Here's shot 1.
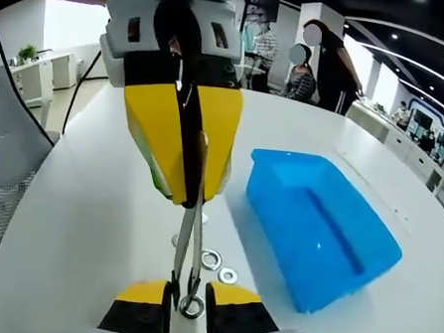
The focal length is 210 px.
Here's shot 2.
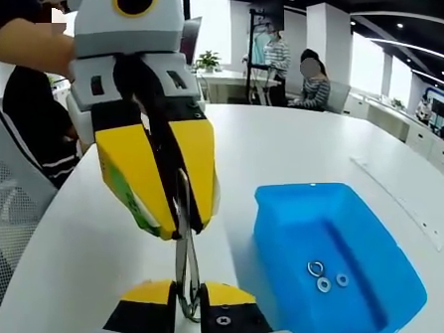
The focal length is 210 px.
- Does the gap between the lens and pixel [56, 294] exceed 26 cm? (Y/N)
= N
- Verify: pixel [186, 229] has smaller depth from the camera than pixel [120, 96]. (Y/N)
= Y
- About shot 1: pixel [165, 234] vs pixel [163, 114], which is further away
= pixel [165, 234]
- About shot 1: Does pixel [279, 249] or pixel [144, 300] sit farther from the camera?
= pixel [279, 249]
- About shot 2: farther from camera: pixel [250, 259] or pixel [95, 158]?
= pixel [95, 158]
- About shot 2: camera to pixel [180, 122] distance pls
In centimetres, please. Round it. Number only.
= 9
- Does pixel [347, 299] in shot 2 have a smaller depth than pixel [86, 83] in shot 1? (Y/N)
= Y
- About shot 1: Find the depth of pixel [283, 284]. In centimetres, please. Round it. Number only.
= 15
